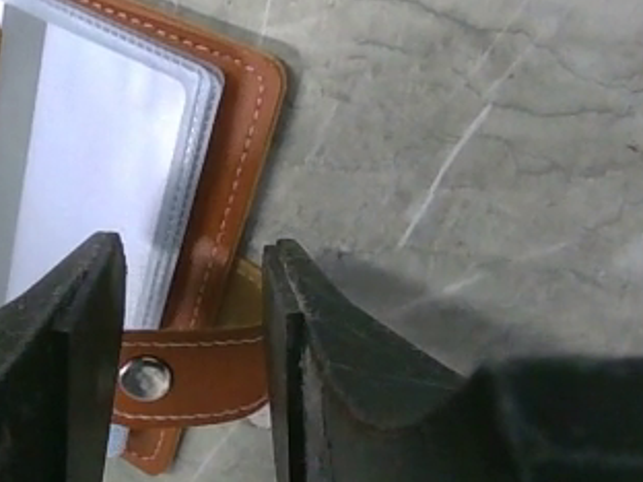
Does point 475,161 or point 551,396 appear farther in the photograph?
point 475,161

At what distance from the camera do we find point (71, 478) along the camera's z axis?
112 millimetres

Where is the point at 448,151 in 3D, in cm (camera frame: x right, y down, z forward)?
(2.2, -1.6, 14.5)

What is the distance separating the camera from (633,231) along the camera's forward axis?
0.140 m

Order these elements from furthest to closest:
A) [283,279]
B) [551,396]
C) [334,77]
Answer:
1. [334,77]
2. [283,279]
3. [551,396]

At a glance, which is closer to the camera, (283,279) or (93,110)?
(283,279)

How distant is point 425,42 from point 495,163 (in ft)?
0.079

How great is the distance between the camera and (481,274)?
0.497ft

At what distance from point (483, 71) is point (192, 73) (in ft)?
0.167

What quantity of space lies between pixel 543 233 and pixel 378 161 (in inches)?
1.21

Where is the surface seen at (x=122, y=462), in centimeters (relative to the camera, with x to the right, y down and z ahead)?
(-4.8, 5.3, 19.8)

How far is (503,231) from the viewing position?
14.7 cm

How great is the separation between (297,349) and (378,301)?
5.6 centimetres

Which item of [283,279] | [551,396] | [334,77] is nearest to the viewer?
[551,396]

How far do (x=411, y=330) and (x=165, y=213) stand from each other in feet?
0.171

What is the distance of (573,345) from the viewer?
0.151 m

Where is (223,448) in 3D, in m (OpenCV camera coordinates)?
(-0.022, 0.046, 0.186)

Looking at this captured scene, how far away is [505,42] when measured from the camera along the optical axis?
0.135 meters

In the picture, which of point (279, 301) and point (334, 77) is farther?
point (334, 77)

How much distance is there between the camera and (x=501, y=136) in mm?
141

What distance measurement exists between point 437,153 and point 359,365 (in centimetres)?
6.6

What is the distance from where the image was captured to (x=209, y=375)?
0.531 feet

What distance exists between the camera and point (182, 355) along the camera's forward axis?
160 millimetres
